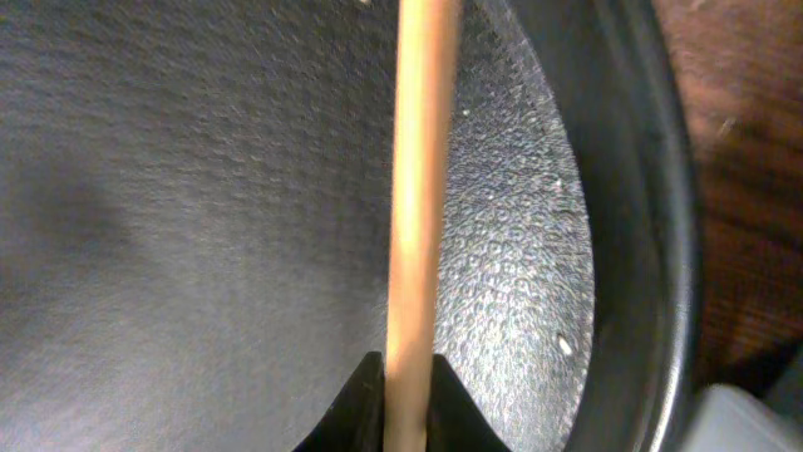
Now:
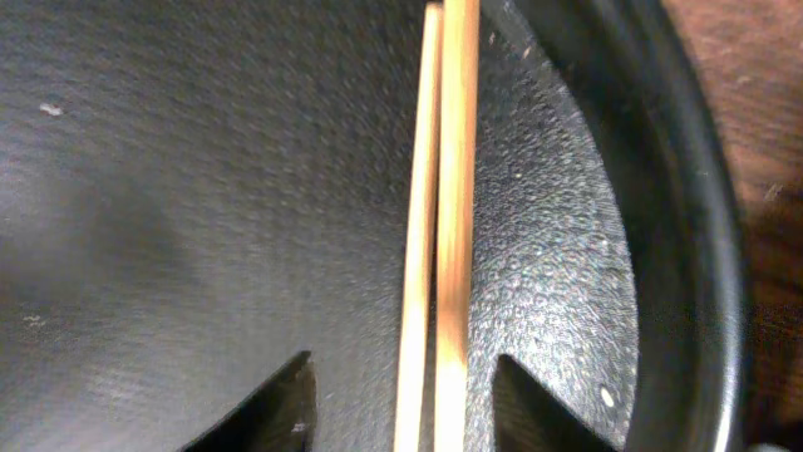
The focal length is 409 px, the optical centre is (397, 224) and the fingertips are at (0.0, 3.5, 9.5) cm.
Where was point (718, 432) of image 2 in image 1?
[671, 373]
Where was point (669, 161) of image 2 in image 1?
[624, 80]
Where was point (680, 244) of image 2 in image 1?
[634, 179]
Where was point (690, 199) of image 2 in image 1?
[643, 127]
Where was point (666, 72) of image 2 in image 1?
out of view
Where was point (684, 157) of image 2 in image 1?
[640, 77]
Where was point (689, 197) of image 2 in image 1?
[642, 126]
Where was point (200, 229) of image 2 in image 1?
[146, 204]
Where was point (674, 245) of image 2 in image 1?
[628, 180]
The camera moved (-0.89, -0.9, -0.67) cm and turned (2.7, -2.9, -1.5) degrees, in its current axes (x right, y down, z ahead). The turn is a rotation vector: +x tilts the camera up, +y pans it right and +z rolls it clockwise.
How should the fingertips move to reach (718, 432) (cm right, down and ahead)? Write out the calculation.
Same point in image 1: (671, 373)
Lens distortion: small
Without the rotation = (671, 373) rotated by (-2.7, 2.9, 1.5) degrees = (703, 409)
Parallax in y = 409 - 432 = -23 px
Pixels from centre = 409 - 224 = 185 px
Depth = (focal length * move down - pixels from centre * move ahead) / parallax = (409 * (-0.9) - 185 * (-0.67)) / (-23) = (-368.1 - (-123.95)) / (-23) = -244.15 / (-23) = 10.6 cm
Right of the camera = (x - centre x) * depth / focal length = (718 - 397) * 10.6 / 409 = 8.3 cm
Down from the camera = (y - centre y) * depth / focal length = (432 - 224) * 10.6 / 409 = 5.4 cm
From the fingertips = (right, down, depth) - fingertips = (8.3, 5.4, 10.6) - (0.0, 3.5, 9.5) = (8.3, 1.9, 1.1) cm
Between the fingers? no
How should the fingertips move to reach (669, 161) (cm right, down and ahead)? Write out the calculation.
Same point in image 1: (624, 80)
Lens distortion: small
Without the rotation = (624, 80) rotated by (-2.7, 2.9, 1.5) degrees = (652, 104)
Parallax in y = 104 - 161 = -57 px
Pixels from centre = 104 - 224 = -120 px
Depth = (focal length * move down - pixels from centre * move ahead) / parallax = (409 * (-0.9) - (-120) * (-0.67)) / (-57) = (-368.1 - 80.4) / (-57) = -448.5 / (-57) = 7.9 cm
Right of the camera = (x - centre x) * depth / focal length = (669 - 397) * 7.9 / 409 = 5.3 cm
Down from the camera = (y - centre y) * depth / focal length = (161 - 224) * 7.9 / 409 = -1.2 cm
From the fingertips = (right, down, depth) - fingertips = (5.3, -1.2, 7.9) - (0.0, 3.5, 9.5) = (5.3, -4.7, -1.6) cm
Between the fingers? no
